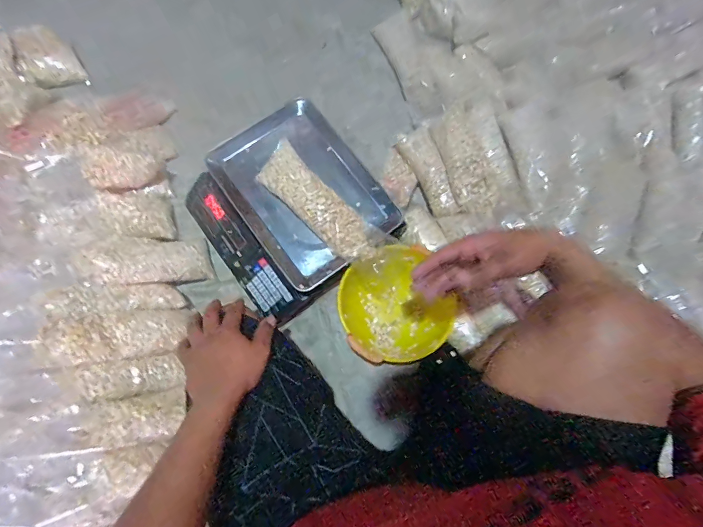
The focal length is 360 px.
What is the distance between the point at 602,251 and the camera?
0.67 m

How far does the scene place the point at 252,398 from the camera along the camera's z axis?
1.571 feet

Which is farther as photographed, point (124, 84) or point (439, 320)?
point (124, 84)

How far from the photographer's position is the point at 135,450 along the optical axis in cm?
55.0

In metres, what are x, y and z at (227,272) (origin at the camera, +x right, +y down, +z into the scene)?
(-0.254, 0.018, 0.742)

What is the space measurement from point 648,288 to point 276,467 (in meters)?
0.66

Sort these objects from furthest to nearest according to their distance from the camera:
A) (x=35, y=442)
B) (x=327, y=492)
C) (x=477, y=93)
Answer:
1. (x=477, y=93)
2. (x=35, y=442)
3. (x=327, y=492)

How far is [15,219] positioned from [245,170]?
0.40m

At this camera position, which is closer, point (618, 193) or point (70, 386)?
point (70, 386)

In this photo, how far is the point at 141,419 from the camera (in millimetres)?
560

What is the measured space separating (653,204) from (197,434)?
840mm

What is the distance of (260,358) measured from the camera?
1.674 ft

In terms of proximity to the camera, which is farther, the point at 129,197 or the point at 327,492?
the point at 129,197

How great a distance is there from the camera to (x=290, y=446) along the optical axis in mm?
472

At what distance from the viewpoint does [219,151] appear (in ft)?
2.19

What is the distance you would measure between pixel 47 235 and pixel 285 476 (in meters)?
0.58

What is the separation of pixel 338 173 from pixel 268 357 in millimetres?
365

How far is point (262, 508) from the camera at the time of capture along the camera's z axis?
1.370 feet

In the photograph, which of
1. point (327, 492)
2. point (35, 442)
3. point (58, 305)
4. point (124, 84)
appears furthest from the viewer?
point (124, 84)

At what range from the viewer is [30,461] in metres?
0.51

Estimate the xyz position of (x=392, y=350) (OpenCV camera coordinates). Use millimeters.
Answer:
(79, 167, 695)

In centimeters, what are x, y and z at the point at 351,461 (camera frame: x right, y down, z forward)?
(0.0, 27.2, 49.7)

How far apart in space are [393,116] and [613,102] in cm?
46.0
